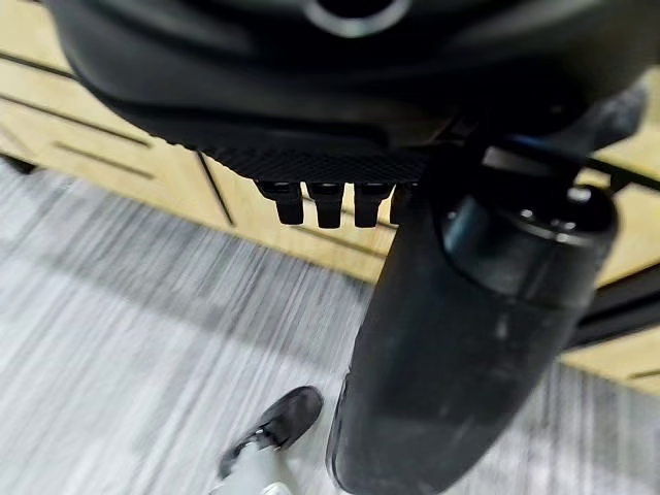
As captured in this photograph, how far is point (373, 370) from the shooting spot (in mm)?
61

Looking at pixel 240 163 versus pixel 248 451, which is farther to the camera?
pixel 248 451

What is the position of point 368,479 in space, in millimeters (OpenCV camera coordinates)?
(5, 54, 78)

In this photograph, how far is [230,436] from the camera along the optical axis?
55.7 centimetres

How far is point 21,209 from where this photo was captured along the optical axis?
2.386 feet

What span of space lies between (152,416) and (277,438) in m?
0.235

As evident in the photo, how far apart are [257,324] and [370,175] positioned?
0.619 meters

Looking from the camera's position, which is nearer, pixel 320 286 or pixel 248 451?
pixel 248 451

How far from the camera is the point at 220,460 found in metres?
0.541

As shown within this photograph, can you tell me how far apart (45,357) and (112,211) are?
0.334m

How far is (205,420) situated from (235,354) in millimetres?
121

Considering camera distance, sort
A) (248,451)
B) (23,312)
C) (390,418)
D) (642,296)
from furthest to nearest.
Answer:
(23,312)
(248,451)
(642,296)
(390,418)

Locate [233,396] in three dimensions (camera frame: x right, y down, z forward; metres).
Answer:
(-0.212, 0.255, 0.586)

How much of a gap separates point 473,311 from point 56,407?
0.782 meters

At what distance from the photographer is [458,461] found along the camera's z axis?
0.216ft

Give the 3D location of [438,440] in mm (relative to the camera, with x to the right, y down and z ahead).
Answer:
(18, 36, 62)

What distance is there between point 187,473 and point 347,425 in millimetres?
616

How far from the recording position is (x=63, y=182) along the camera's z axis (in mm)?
762

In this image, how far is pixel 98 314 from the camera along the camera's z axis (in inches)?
24.99

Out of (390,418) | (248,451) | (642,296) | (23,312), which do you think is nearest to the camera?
(390,418)

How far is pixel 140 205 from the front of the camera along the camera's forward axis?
0.745 metres

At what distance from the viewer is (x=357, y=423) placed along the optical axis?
70mm

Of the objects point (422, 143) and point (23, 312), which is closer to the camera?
point (422, 143)
